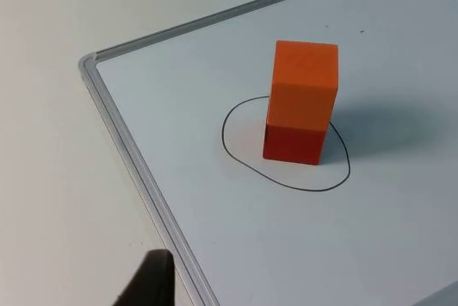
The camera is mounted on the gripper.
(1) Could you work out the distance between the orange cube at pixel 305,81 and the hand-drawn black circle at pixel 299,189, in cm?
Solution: 10.3cm
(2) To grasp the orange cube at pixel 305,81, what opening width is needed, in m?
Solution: 0.048m
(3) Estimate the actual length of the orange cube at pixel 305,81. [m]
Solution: 0.107m
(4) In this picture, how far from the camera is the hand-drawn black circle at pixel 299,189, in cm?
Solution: 45.5cm
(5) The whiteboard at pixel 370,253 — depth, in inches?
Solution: 16.3in
